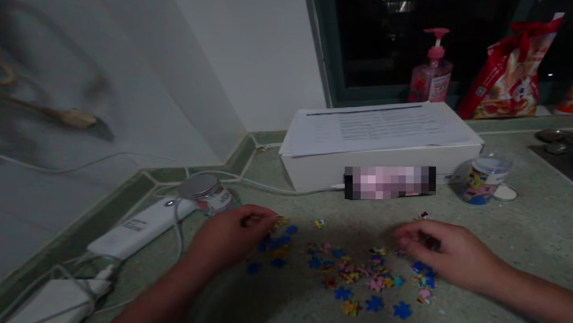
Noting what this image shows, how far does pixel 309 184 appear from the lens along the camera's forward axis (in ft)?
1.583

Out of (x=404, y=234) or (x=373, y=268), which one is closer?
(x=404, y=234)

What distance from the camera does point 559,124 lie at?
0.481 metres

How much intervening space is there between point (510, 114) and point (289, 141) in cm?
52.6

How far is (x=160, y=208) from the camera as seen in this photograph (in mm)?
520

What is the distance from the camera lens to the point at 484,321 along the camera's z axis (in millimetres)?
215

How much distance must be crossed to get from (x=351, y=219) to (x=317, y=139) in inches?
7.77

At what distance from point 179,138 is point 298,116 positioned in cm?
22.5

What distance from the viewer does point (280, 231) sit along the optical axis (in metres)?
0.424

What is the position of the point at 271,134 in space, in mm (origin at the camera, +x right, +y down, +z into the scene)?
(-34, -97, 728)

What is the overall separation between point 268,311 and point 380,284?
0.482ft

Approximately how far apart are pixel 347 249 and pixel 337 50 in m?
0.606

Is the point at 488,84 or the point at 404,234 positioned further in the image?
the point at 488,84

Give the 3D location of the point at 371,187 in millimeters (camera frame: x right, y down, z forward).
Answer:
(154, 63, 426)

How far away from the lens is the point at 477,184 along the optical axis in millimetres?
323

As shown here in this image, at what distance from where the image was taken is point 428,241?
0.951 feet

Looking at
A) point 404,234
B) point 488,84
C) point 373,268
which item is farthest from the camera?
point 488,84

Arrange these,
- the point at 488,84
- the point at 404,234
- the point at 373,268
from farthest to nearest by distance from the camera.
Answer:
the point at 488,84 → the point at 373,268 → the point at 404,234

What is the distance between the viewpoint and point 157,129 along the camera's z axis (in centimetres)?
50.9

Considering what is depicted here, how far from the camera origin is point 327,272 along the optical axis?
33.0 centimetres

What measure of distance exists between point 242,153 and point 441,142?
0.453 meters

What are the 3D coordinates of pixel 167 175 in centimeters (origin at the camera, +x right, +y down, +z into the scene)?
(-25.5, 4.5, 65.7)
